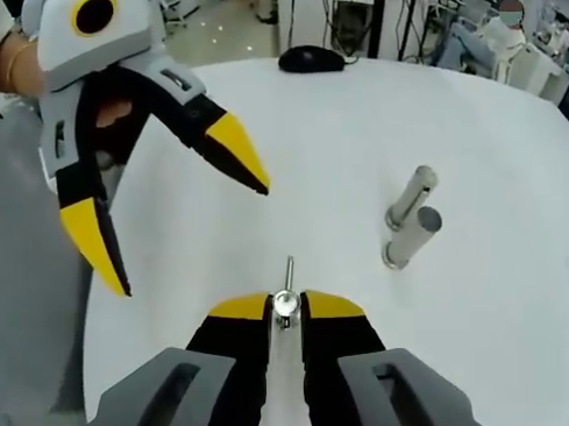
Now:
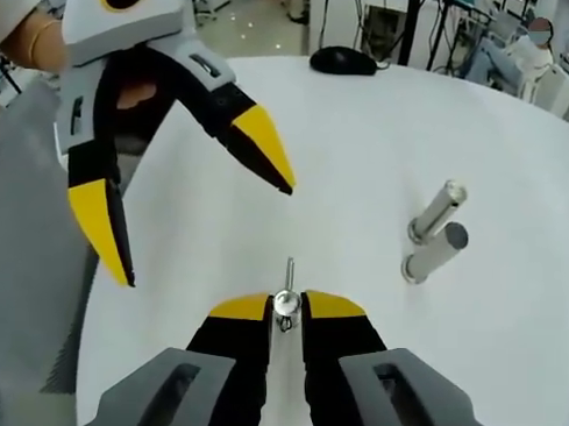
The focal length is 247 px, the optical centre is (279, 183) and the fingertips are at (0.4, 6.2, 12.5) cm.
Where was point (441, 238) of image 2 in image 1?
[415, 223]
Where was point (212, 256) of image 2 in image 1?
[202, 260]
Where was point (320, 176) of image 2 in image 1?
[295, 174]
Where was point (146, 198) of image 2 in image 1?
[132, 210]
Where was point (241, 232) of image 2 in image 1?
[227, 235]
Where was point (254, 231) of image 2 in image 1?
[239, 232]
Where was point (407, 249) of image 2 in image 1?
[386, 237]
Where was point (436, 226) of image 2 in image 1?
[412, 212]
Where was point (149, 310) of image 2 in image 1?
[147, 315]
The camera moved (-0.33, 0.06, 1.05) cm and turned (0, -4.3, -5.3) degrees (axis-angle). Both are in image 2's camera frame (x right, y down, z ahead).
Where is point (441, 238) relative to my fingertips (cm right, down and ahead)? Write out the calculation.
In image 1: (415, 223)
Lens distortion: too large to triangulate
Estimated depth ≈ 12.4 cm
Right of the camera ≈ 9.9 cm
Down from the camera ≈ 3.3 cm
From the fingertips = (right, down, depth) - fingertips = (9.9, 3.3, 12.4) - (0.4, 6.2, 12.5) = (9.5, -2.9, -0.1) cm
Would closing now pinch that exact spot? no
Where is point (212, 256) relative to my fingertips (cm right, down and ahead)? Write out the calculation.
In image 1: (202, 260)
Lens distortion: small
Corrected for the turn = (202, 260) rotated by (0, 4.3, 5.3) degrees = (215, 252)
Parallax in y = 252 - 256 = -4 px, too small to triangulate
Estimated depth ≈ 18.6 cm
Right of the camera ≈ -5.3 cm
Down from the camera ≈ 5.8 cm
From the fingertips = (right, down, depth) - fingertips = (-5.3, 5.8, 18.6) - (0.4, 6.2, 12.5) = (-5.7, -0.4, 6.1) cm
Would closing now pinch that exact spot? no
